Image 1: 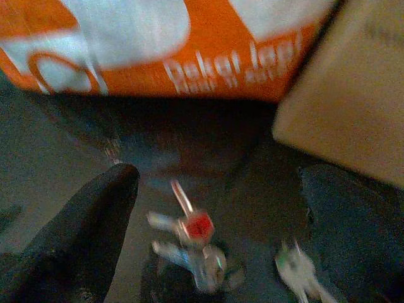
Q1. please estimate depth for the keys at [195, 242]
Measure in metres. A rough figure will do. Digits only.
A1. 0.19

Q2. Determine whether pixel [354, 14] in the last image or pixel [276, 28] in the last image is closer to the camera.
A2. pixel [354, 14] in the last image

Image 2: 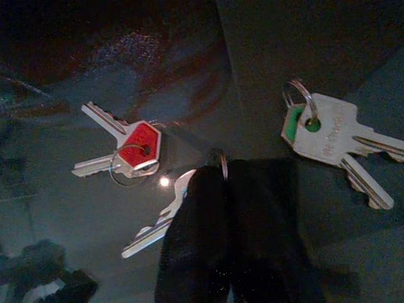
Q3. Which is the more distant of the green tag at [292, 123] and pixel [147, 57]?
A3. pixel [147, 57]

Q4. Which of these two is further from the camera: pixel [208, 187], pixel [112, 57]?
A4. pixel [112, 57]

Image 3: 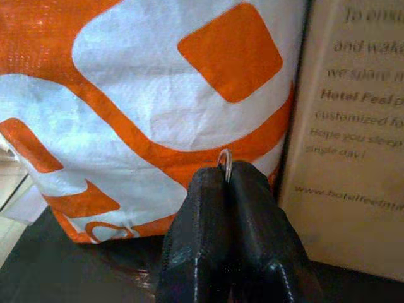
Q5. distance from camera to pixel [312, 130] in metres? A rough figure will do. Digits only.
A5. 0.18

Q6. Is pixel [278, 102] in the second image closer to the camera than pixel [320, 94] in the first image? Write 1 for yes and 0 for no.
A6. 1

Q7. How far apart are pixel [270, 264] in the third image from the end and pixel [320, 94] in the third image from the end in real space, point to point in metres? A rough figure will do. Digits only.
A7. 0.12

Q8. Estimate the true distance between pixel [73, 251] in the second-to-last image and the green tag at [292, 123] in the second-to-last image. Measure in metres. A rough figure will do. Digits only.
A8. 0.12

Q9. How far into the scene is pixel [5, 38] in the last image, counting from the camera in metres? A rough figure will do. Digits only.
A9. 0.17

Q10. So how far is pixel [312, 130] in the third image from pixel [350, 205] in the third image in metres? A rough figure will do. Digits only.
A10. 0.08

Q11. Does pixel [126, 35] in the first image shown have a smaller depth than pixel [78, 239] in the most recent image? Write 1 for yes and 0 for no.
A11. 1

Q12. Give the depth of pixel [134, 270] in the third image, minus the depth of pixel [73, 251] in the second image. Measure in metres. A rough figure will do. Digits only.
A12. 0.18

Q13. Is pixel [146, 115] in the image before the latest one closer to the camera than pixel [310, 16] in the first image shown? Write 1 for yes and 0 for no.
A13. 1

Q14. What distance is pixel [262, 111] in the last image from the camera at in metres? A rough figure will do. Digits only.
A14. 0.20

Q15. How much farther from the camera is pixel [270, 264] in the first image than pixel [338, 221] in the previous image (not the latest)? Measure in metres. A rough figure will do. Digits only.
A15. 0.08

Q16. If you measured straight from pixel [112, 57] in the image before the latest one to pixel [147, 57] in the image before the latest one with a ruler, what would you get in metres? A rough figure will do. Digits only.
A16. 0.02

